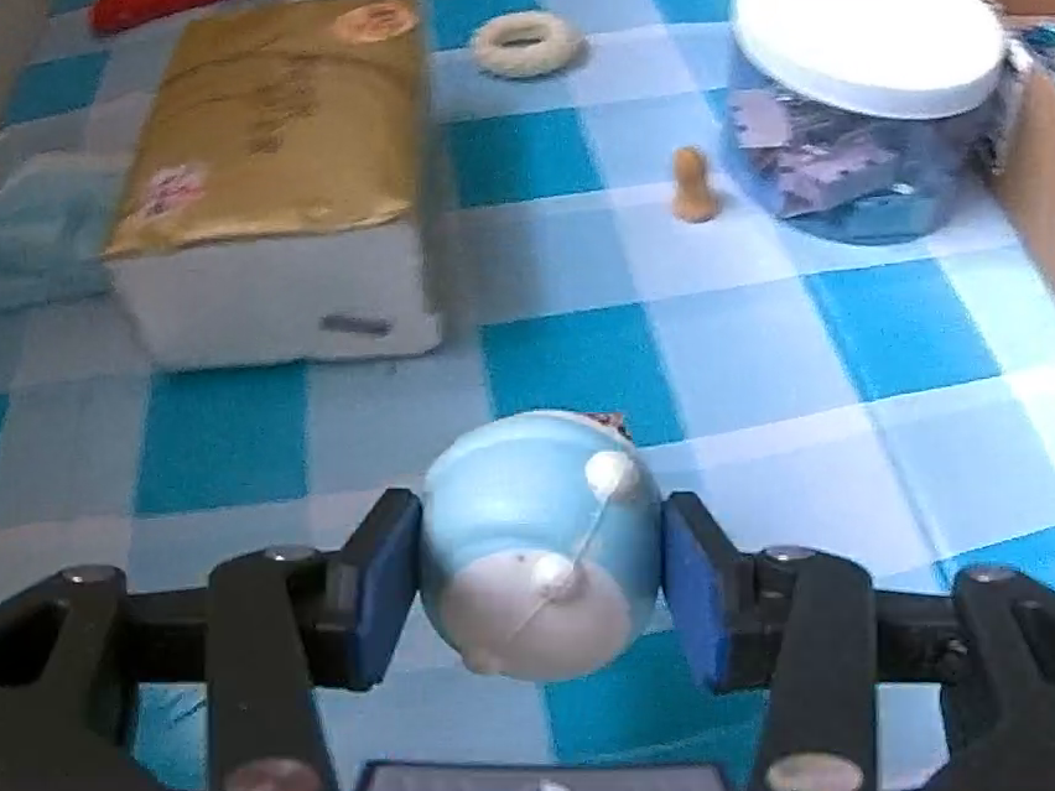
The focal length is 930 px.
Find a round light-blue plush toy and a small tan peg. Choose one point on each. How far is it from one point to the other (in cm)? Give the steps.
Round light-blue plush toy: at (536, 546), depth ≈ 13.3 cm
Small tan peg: at (694, 187), depth ≈ 32.3 cm
Difference across the image ≈ 9.2 cm
Depth difference = 32.3 - 13.3 = 19.0 cm
Total distance = √(difference across the image² + depth difference²) = √(9.2² + 19.0²) = 21.1 cm
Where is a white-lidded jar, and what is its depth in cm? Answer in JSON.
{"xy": [864, 93], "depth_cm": 27.7}
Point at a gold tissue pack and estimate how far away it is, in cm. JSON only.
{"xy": [275, 130], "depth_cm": 27.6}
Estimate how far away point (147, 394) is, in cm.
28.4
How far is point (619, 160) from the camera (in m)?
0.358
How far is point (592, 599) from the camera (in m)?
0.132
